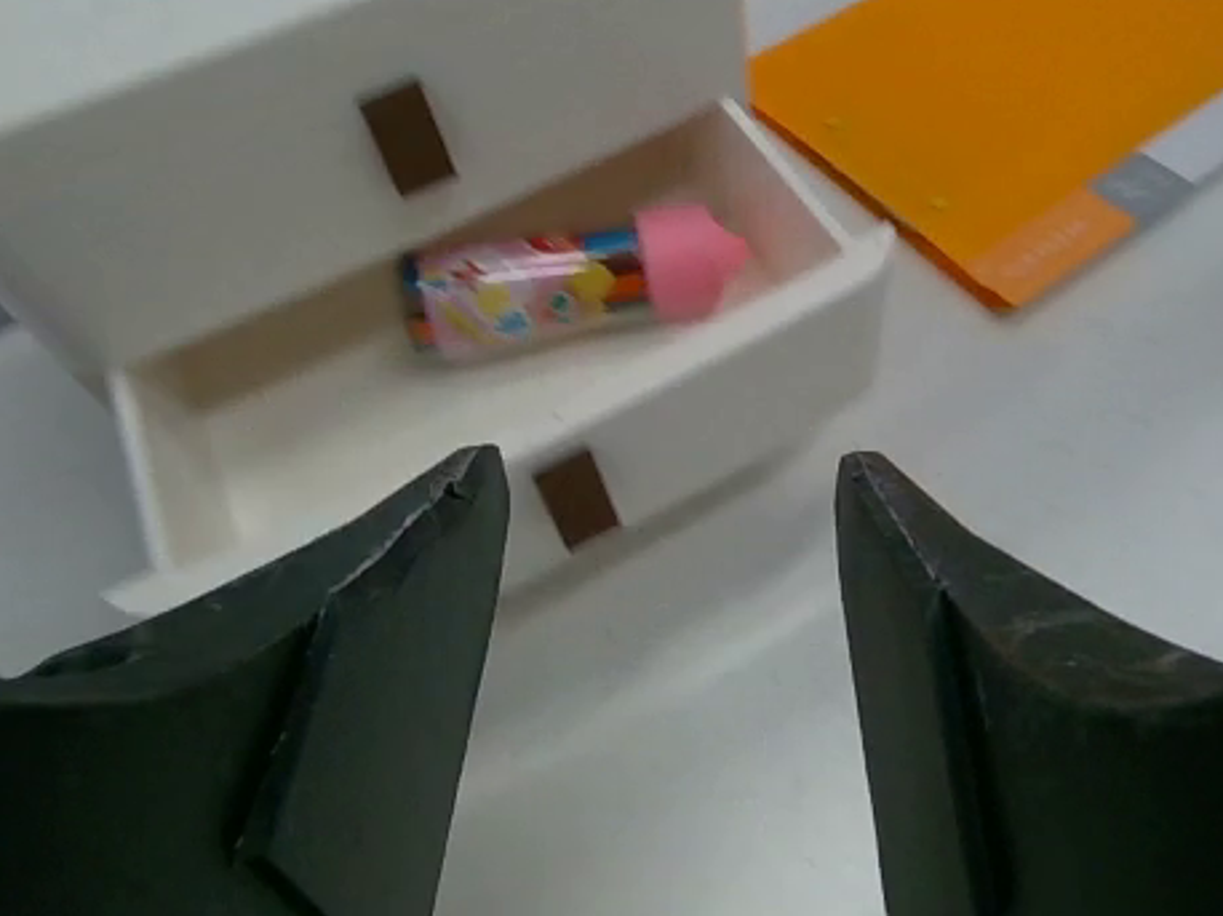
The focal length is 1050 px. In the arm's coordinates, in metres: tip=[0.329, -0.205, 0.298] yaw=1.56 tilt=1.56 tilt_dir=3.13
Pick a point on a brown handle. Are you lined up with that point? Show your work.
Brown handle: at (399, 118)
Where the gripper would land if lowered vertically: (737, 906)
Offset right in the picture ≈ -0.104 m
Offset up in the picture ≈ 0.200 m
Picture right, in the arm's axes = (cos(yaw), sin(yaw)) = (cos(1.56), sin(1.56)) = (0.011, 1.000)
Picture up, in the arm's axes = (-sin(yaw), cos(yaw)) = (-1.000, 0.011)
Move = offset right · picture right + offset up · picture up = -0.104 · (0.011, 1.000) + 0.200 · (-1.000, 0.011) = (-0.201, -0.102) m
Target = tip + move = (0.329, -0.205) + (-0.201, -0.102) = (0.128, -0.307) m
Length of the move = √((-0.201)² + (-0.102)²) = 0.225 m
Lined up (within 0.02 m)? 0.225 ≥ 0.02, so no
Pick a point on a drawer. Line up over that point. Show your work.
Drawer: at (263, 431)
Where the gripper would land if lowered vertically: (737, 906)
Offset right in the picture ≈ -0.191 m
Offset up in the picture ≈ 0.164 m
Picture right, in the arm's axes = (cos(yaw), sin(yaw)) = (cos(1.56), sin(1.56)) = (0.011, 1.000)
Picture up, in the arm's axes = (-sin(yaw), cos(yaw)) = (-1.000, 0.011)
Move = offset right · picture right + offset up · picture up = -0.191 · (0.011, 1.000) + 0.164 · (-1.000, 0.011) = (-0.166, -0.189) m
Target = tip + move = (0.329, -0.205) + (-0.166, -0.189) = (0.163, -0.394) m
Length of the move = √((-0.166)² + (-0.189)²) = 0.252 m
Already lined up (within 0.02 m)? 0.252 ≥ 0.02, so no
